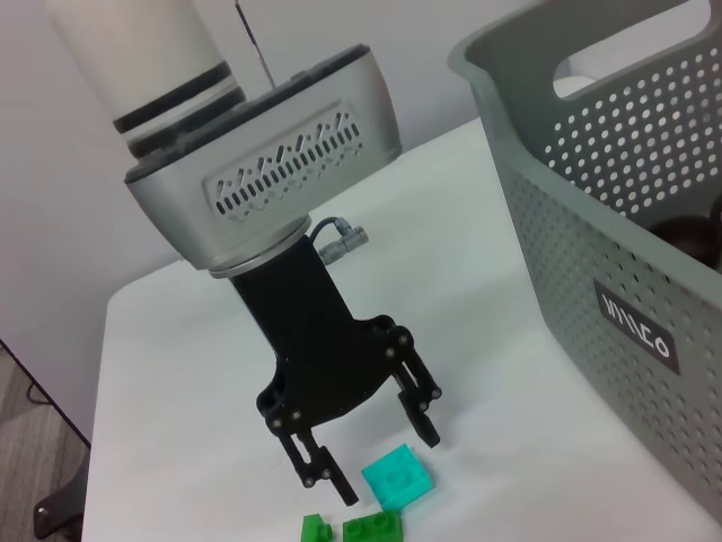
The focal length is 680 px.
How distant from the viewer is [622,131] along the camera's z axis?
17.57 inches

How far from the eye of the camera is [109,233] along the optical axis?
0.76 m

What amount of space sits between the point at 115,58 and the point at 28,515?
1705mm

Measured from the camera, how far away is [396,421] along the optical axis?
1.444 ft

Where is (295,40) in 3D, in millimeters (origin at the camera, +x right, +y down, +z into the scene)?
(-77, -247, 725)

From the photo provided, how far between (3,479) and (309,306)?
72.33 inches

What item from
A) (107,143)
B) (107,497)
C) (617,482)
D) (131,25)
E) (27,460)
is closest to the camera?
(131,25)

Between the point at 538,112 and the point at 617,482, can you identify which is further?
the point at 538,112

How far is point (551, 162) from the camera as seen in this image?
0.44 meters

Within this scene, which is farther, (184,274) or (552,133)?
(184,274)

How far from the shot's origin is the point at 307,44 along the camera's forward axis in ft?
2.40

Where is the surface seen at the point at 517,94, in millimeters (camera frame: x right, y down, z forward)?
(89, -107, 410)

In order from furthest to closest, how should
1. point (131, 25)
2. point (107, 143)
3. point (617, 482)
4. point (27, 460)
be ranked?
point (27, 460) → point (107, 143) → point (617, 482) → point (131, 25)

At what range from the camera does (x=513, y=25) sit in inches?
15.39

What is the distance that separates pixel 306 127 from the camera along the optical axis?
282mm

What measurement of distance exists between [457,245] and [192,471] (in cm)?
27.4

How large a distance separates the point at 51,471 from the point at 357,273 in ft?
4.92

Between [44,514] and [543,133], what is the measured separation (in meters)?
1.46

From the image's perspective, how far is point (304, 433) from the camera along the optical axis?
351 mm

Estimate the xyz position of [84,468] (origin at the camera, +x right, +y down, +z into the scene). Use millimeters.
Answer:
(-644, 440, 1565)

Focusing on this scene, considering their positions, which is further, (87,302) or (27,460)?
(27,460)

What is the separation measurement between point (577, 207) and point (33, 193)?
0.62 m

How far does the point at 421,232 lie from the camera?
24.36 inches
